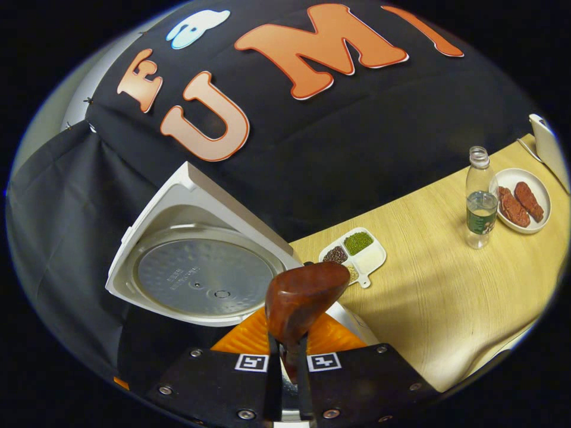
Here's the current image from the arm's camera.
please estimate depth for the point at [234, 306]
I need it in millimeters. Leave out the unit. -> 253
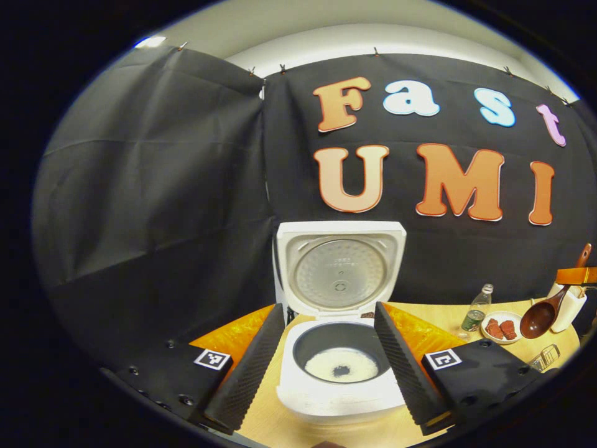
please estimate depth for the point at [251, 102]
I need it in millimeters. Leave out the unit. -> 901
